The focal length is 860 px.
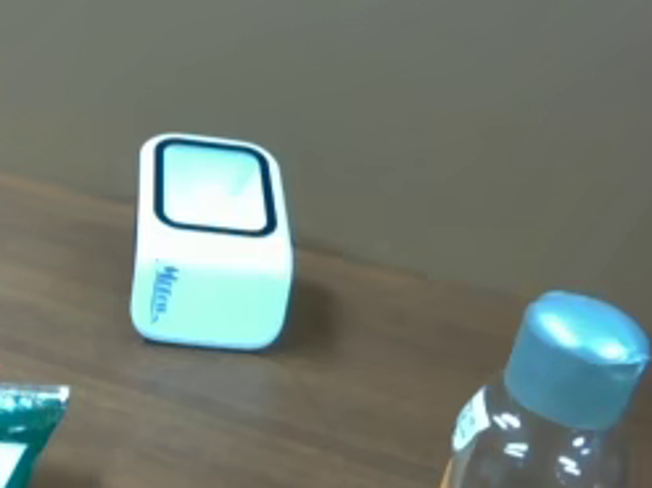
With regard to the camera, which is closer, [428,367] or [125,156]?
[428,367]

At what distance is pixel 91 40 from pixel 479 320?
341 millimetres

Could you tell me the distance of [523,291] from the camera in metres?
0.651

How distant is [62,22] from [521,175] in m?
0.346

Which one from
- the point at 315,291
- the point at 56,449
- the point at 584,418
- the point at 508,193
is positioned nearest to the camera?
the point at 584,418

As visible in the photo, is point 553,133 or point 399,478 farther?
point 553,133

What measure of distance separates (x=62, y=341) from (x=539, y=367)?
302 millimetres

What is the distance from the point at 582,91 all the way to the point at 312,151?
0.180 meters

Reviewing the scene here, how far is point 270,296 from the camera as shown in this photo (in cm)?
48.6

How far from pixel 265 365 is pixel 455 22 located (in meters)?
0.263

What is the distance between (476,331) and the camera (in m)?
0.585

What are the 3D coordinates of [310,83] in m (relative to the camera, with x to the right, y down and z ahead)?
(-0.013, -0.113, 0.610)

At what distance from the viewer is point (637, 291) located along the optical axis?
640 millimetres

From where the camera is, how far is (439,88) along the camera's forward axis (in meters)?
0.602

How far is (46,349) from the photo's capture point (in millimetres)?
448

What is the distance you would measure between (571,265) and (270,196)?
23.7cm

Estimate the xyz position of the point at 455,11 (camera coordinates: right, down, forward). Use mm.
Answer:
(81, -151, 582)

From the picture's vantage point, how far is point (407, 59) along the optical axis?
59.7cm

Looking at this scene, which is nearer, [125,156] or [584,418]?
[584,418]

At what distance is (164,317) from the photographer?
18.78 inches

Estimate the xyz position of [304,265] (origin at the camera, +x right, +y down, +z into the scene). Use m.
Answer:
(-0.017, 0.015, 0.622)

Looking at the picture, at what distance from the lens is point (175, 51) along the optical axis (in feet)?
2.009

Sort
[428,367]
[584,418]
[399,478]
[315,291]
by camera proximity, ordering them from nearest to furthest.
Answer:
[584,418] → [399,478] → [428,367] → [315,291]
